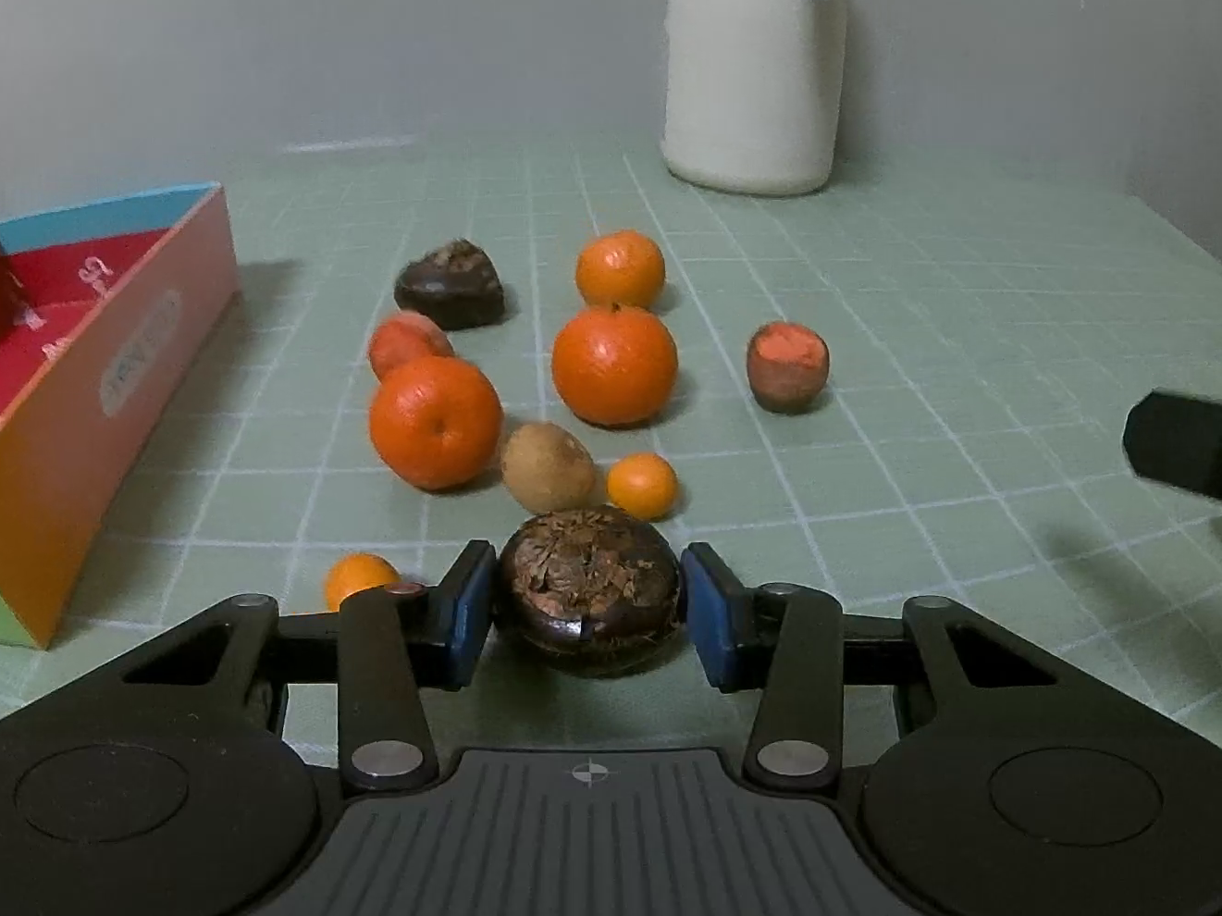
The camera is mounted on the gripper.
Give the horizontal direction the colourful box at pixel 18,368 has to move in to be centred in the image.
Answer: right
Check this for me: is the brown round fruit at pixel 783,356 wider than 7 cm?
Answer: no
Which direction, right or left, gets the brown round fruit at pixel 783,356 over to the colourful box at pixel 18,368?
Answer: left
